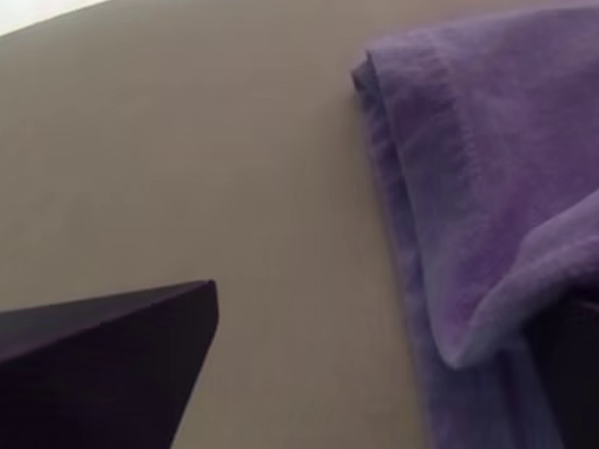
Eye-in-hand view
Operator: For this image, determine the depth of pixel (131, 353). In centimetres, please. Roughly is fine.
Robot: 8 centimetres.
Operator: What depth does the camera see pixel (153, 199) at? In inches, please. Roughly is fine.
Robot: Depth: 7 inches.
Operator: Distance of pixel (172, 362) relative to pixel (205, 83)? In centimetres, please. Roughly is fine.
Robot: About 15 centimetres apart.
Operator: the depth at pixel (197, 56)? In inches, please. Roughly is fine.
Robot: 9 inches, roughly.
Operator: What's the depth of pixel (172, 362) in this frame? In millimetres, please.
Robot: Its depth is about 91 millimetres.
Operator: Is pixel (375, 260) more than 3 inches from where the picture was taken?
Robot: yes
